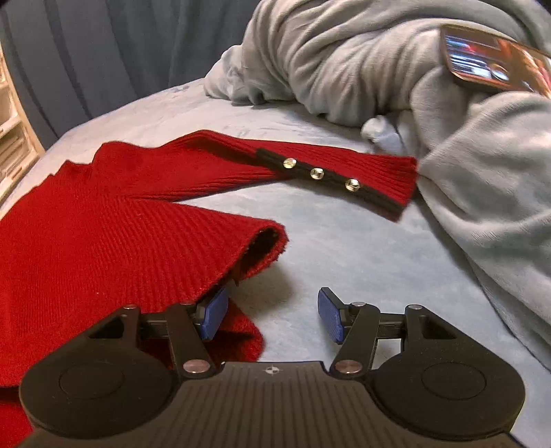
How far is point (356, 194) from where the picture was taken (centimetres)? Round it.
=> Approximately 24 centimetres.
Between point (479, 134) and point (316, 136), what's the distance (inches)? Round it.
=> Approximately 11 inches.
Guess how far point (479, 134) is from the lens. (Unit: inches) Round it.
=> Approximately 5 inches.
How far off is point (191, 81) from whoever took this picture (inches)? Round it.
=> Approximately 39 inches.
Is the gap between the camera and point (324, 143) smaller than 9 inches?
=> No.
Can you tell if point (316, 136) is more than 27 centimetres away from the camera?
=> Yes.
